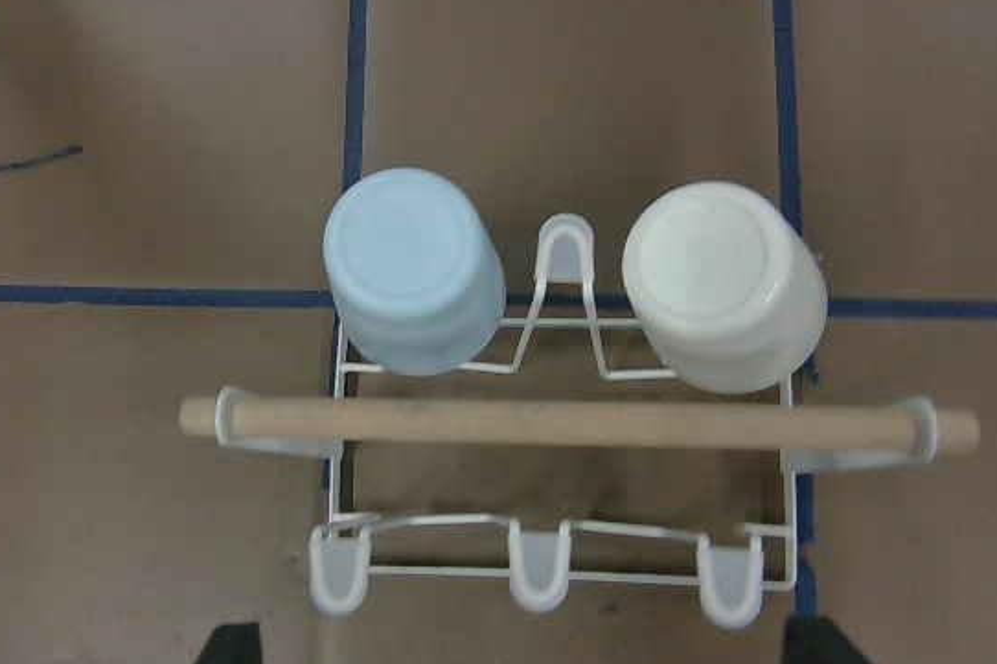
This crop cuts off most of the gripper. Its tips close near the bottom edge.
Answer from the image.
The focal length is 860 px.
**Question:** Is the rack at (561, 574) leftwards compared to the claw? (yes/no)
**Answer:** No.

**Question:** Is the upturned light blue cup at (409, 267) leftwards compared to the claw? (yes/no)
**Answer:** Yes.

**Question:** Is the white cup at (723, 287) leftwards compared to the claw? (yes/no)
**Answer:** No.

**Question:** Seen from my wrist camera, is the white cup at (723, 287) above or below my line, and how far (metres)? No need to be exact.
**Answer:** 0.06 up

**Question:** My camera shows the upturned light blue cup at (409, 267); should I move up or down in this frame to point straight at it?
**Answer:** up

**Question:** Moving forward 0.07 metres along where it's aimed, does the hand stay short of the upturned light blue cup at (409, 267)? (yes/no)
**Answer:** Yes.

